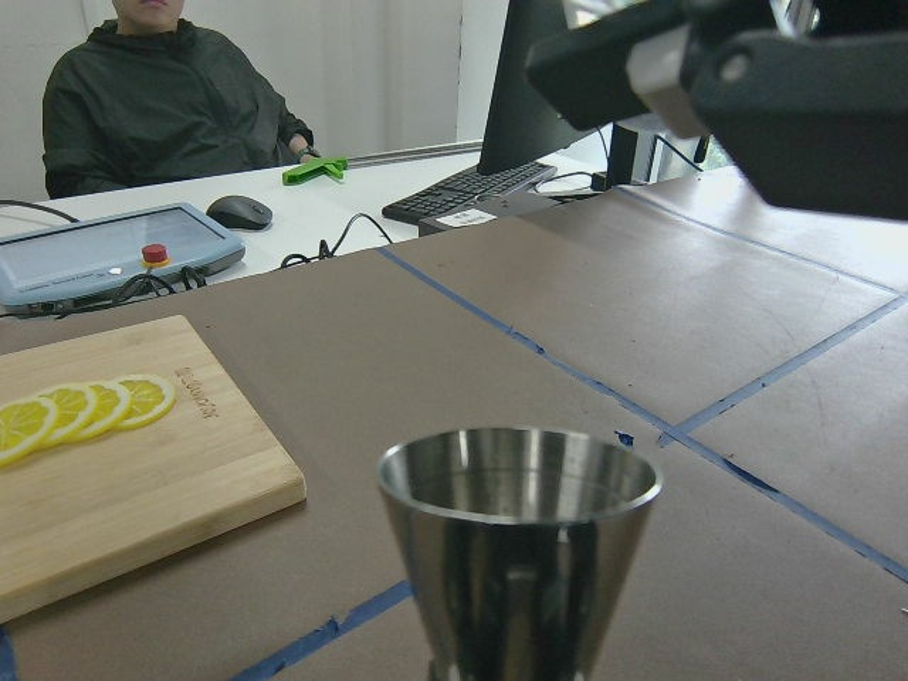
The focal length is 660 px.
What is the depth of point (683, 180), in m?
1.02
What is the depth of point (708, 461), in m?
0.44
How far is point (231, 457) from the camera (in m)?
0.39
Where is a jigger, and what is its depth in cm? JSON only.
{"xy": [562, 488], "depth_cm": 16.6}
